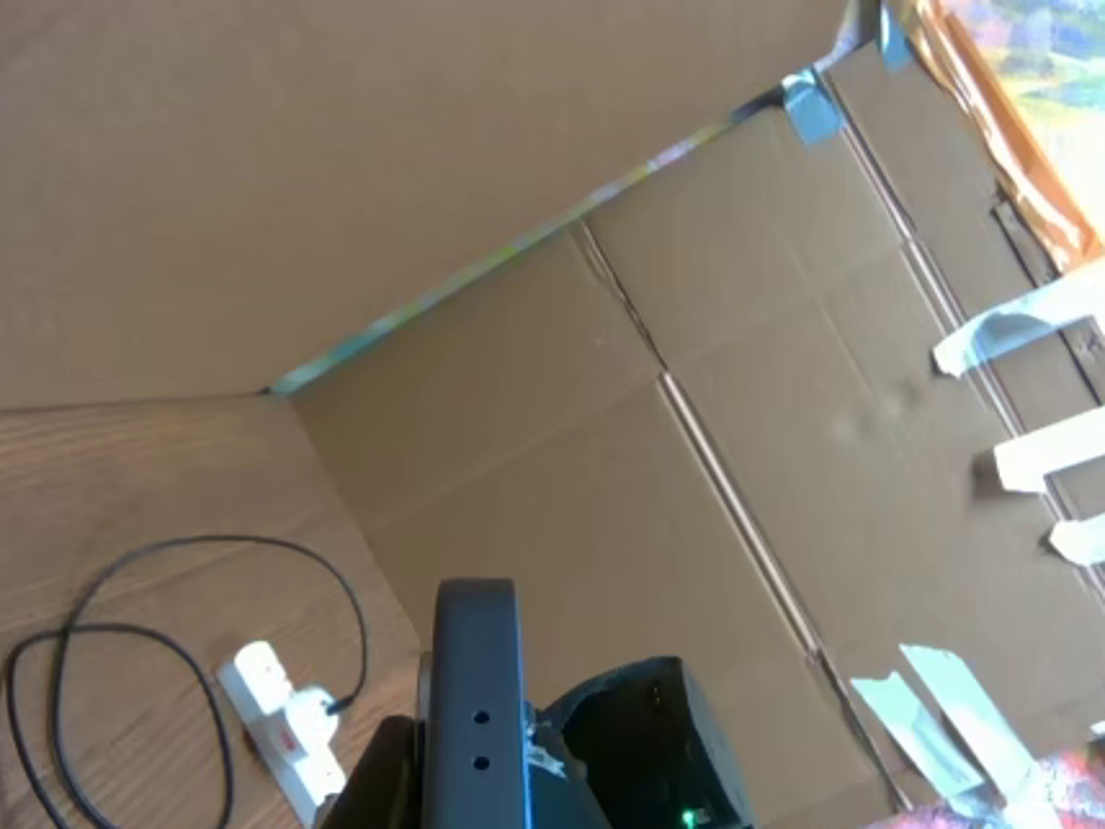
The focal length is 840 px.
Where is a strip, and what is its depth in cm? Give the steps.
Position in the image: (902, 711)
Edges: (874, 679), (965, 791)
Apparent size = √((965 - 874)² + (791 - 679)²) = 144 px
Actual size ≈ 16.6 cm
Distance from the camera = focal length × actual size / apparent size = 840 × 16.6 / 144 = 96.8 cm
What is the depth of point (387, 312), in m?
0.996
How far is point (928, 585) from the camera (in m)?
0.951
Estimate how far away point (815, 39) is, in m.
0.831
